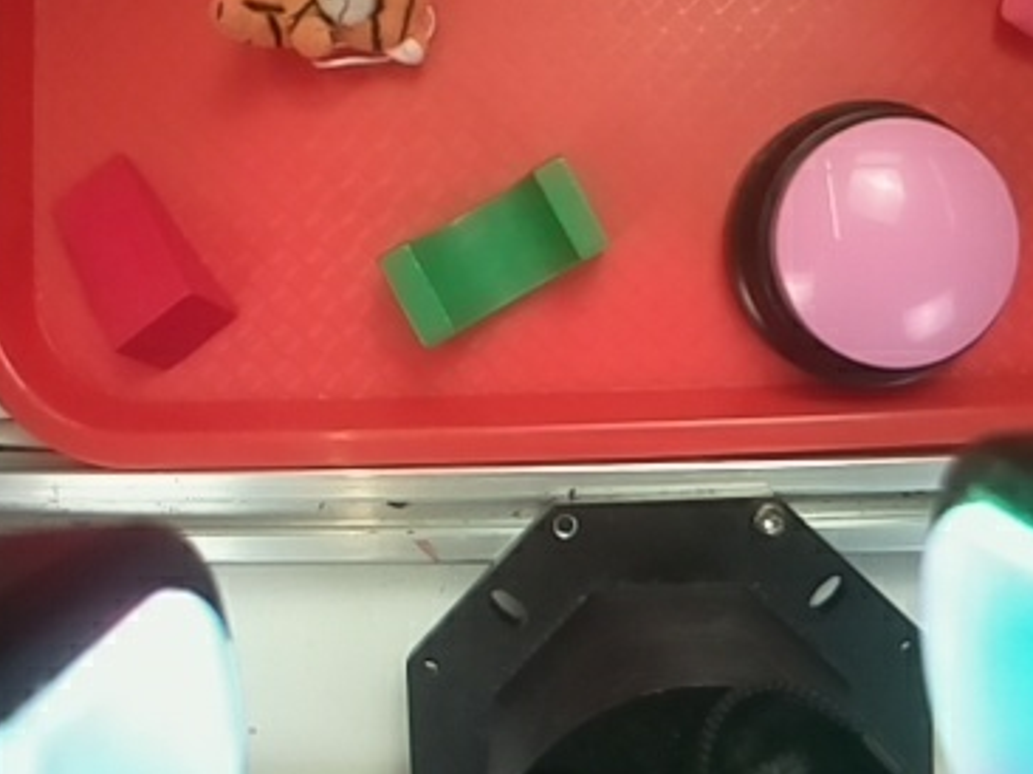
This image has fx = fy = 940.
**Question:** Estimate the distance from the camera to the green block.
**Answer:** That's 0.282 metres.

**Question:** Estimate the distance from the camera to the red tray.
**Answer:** That's 0.293 metres.

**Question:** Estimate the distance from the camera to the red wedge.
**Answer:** That's 0.274 metres.

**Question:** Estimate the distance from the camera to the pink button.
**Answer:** That's 0.266 metres.

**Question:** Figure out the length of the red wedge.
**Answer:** Roughly 0.063 metres.

